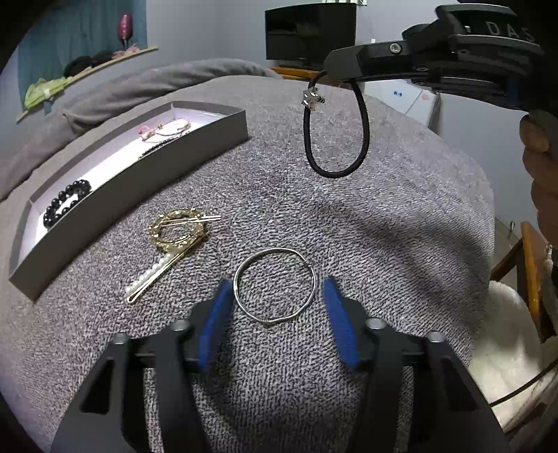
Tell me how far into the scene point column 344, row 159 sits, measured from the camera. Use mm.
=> It's about 202 millimeters away.
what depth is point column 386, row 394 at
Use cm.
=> Around 4.1 centimeters.
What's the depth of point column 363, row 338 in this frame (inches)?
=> Approximately 2.7 inches.
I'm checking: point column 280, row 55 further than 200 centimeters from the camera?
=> No
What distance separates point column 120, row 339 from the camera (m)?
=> Estimated at 0.061 meters.
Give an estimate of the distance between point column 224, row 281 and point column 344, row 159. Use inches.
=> I get 6.5 inches.
